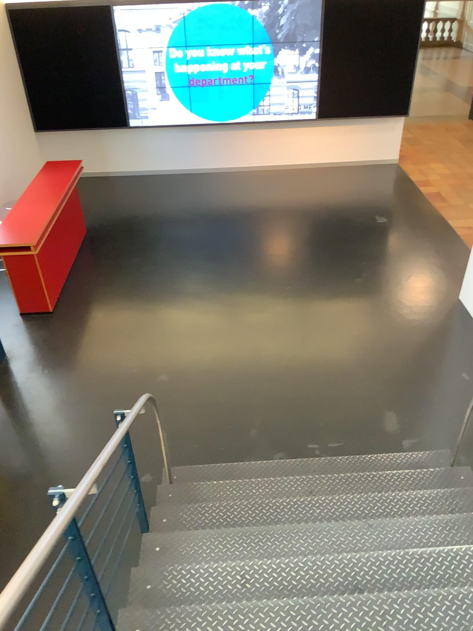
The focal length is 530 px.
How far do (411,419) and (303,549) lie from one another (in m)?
2.07

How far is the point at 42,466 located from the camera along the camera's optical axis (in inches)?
163

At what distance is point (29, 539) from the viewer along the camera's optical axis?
11.6ft

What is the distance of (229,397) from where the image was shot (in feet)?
15.5

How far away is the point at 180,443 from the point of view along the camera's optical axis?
4266 millimetres

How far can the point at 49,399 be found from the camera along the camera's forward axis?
4.74 meters

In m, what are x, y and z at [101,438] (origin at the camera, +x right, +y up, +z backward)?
(-1.10, -1.06, -4.30)

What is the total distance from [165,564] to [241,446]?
5.49ft

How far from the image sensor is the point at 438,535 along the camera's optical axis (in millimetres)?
2791

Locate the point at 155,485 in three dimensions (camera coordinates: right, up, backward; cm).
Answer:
(-55, -122, -363)

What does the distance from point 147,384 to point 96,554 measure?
99.3 inches

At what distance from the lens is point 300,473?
3715 millimetres

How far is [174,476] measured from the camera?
381 centimetres

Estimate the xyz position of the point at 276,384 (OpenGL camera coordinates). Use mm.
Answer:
(373, -698, -4848)

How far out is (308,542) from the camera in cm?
279

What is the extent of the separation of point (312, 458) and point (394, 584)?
1.61 m

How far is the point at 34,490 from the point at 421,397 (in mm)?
3270
